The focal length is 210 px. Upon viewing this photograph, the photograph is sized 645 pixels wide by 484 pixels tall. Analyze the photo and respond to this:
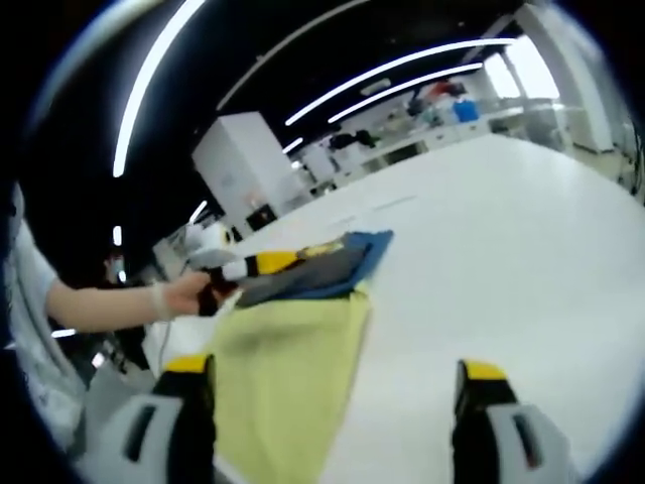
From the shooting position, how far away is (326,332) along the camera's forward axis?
234mm

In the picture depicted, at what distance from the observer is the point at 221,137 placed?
8.112 ft

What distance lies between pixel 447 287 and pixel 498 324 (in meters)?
0.07

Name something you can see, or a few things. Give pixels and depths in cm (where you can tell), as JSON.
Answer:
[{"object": "shirt", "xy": [302, 333], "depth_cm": 25.4}, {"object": "white desk", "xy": [524, 232]}]

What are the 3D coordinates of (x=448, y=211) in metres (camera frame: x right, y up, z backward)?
(0.200, 0.084, -0.314)

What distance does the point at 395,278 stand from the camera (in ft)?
0.83

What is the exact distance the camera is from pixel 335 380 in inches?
6.68

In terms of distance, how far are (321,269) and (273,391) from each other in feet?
0.73

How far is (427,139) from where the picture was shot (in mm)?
1847

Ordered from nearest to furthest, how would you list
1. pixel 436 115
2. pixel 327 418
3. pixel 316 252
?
pixel 327 418, pixel 316 252, pixel 436 115

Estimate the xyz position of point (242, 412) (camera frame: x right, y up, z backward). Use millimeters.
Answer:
(-101, -172, -177)

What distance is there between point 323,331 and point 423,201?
1.103ft

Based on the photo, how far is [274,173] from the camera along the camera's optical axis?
304.1 centimetres

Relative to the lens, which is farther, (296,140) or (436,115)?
(296,140)

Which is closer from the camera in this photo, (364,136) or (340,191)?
(340,191)

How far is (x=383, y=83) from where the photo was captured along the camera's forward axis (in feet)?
14.67

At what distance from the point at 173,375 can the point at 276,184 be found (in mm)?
3306

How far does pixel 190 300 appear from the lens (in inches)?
10.59
